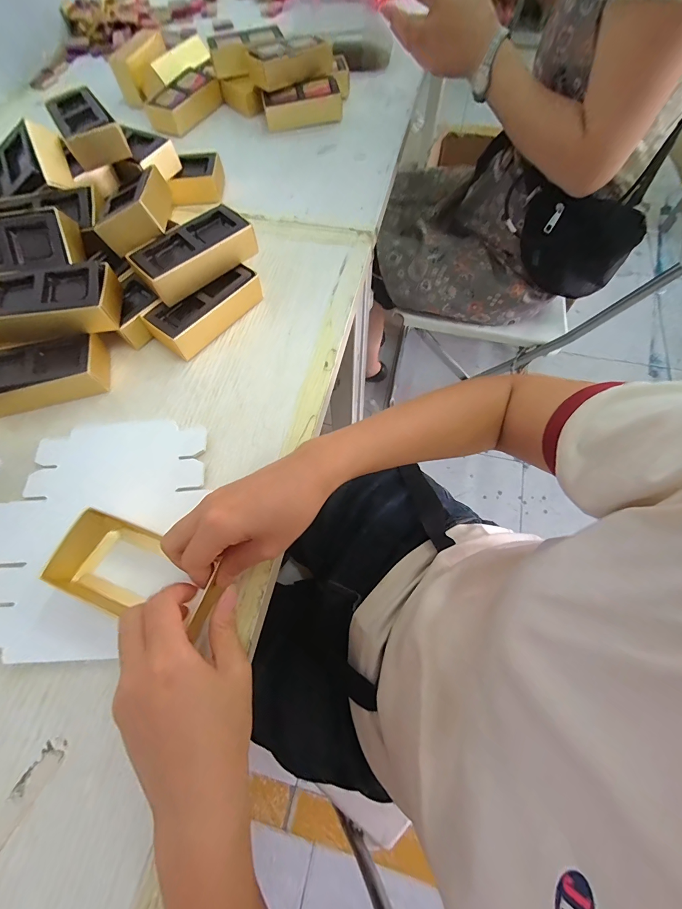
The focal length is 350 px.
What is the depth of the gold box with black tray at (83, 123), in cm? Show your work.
Endpoints: (71, 89), (110, 165)
Physical span ≈ 9.8 cm
Apparent span = √((110 − 71)² + (165 − 89)²) = 85 px
Distance = focal length × physical span / apparent span = 350 × 9.8 / 85 = 40.4 cm
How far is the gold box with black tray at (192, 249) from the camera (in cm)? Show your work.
Endpoints: (144, 283), (249, 223)
Physical span ≈ 12.2 cm
Apparent span = √((249 − 144)² + (283 − 223)²) = 121 px
Distance = focal length × physical span / apparent span = 350 × 12.2 / 121 = 35.3 cm
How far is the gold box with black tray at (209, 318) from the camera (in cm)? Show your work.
Endpoints: (161, 343), (250, 268)
Physical span ≈ 12.3 cm
Apparent span = √((250 − 161)² + (343 − 268)²) = 116 px
Distance = focal length × physical span / apparent span = 350 × 12.3 / 116 = 37.1 cm
